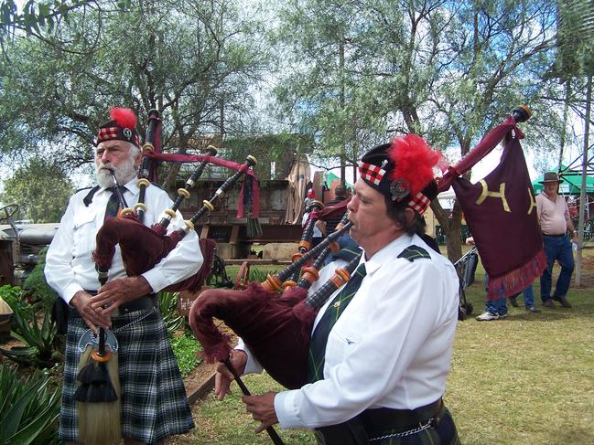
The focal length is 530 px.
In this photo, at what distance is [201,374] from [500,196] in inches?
118

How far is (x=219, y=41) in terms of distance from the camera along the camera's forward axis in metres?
9.27

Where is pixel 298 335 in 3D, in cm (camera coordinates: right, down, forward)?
(1, 35, 164)

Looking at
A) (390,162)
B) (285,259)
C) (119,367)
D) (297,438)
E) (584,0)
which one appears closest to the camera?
(390,162)

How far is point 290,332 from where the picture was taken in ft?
5.33

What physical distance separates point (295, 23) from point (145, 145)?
7.45 m

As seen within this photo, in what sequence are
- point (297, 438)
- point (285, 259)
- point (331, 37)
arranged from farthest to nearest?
point (285, 259) > point (331, 37) > point (297, 438)

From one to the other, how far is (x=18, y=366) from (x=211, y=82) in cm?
647

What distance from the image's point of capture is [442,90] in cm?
818

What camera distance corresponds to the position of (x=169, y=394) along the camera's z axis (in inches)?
102

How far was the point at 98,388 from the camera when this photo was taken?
7.52ft

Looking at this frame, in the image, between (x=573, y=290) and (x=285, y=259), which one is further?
(x=285, y=259)

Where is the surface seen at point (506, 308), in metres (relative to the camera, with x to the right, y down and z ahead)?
(2.61, 1.07, 6.63)

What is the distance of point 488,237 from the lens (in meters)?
2.48

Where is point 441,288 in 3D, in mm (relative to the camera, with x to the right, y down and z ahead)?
(378, 172, 1394)

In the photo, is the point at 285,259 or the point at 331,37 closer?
the point at 331,37

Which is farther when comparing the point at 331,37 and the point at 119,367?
the point at 331,37

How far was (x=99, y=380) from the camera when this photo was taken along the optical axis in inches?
90.1

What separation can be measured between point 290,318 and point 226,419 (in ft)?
7.40

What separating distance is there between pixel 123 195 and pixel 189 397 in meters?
1.83

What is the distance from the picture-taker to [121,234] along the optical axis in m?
2.17

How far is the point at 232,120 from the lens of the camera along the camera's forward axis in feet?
33.3

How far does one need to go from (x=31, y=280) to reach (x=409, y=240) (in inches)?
202
